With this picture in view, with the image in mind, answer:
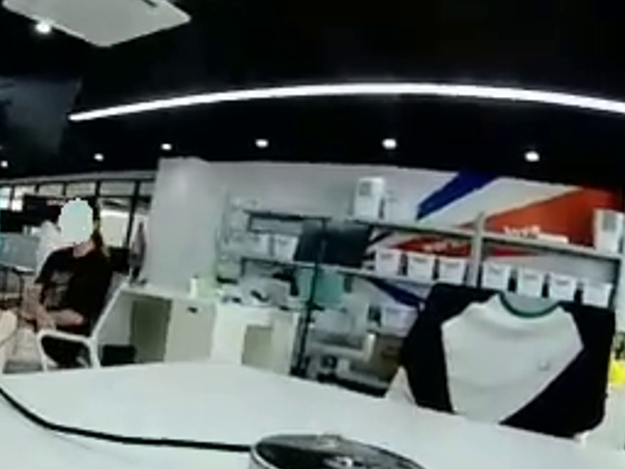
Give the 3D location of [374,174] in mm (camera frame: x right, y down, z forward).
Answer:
(665, -652, 5512)

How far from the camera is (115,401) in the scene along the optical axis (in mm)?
580

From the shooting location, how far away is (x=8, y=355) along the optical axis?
74.89 inches

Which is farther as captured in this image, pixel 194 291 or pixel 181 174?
pixel 181 174

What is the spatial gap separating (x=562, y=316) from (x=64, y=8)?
3.25 m

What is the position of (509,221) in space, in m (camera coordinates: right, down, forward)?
(1.934, -0.189, 4.862)

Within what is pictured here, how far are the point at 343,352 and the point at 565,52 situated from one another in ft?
9.46

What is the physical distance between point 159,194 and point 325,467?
18.200 ft

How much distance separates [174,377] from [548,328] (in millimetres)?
717

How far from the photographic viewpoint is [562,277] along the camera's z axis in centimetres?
435.8

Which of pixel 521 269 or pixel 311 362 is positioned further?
pixel 521 269

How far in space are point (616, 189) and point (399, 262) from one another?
2.37m

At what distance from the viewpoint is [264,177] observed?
557.6cm

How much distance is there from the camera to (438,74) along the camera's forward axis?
4.08 m

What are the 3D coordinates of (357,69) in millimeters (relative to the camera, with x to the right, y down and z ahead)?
(392, -1417, 4250)

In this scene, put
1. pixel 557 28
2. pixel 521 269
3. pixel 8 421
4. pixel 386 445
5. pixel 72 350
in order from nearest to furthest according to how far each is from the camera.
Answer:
pixel 8 421
pixel 386 445
pixel 72 350
pixel 557 28
pixel 521 269

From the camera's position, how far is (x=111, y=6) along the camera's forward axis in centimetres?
283.5

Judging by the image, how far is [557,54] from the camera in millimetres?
3322

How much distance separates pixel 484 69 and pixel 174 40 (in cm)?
249.9

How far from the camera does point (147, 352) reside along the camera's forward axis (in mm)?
3666

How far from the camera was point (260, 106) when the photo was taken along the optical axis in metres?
5.27

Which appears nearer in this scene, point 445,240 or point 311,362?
point 311,362

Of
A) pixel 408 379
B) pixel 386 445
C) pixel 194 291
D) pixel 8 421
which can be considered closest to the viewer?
pixel 8 421
